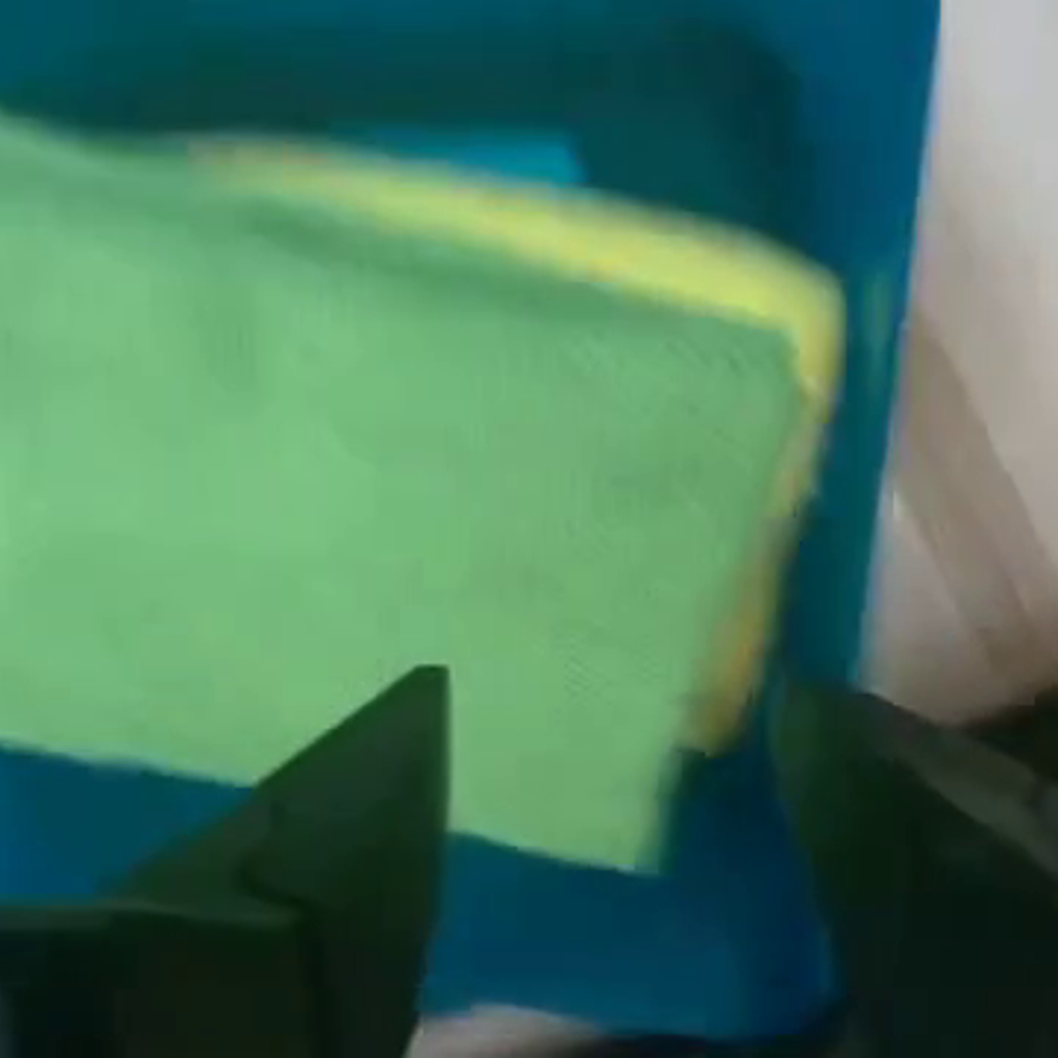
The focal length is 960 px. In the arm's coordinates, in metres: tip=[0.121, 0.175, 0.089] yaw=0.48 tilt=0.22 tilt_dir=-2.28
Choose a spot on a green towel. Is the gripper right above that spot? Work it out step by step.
Green towel: at (166, 442)
Going straight down, the gripper lands at: (650, 512)
Offset right in the picture ≈ -0.085 m
Offset up in the picture ≈ 0.006 m
Picture right, in the arm's axes = (cos(yaw), sin(yaw)) = (cos(0.48), sin(0.48)) = (0.887, 0.462)
Picture up, in the arm's axes = (-sin(yaw), cos(yaw)) = (-0.462, 0.887)
Move = offset right · picture right + offset up · picture up = -0.085 · (0.887, 0.462) + 0.006 · (-0.462, 0.887) = (-0.078, -0.034) m
Target = tip + move = (0.121, 0.175) + (-0.078, -0.034) = (0.043, 0.141) m
Distance to move = √((-0.078)² + (-0.034)²) = 0.085 m
Lined up (within 0.02 m)? 0.085 ≥ 0.02, so no
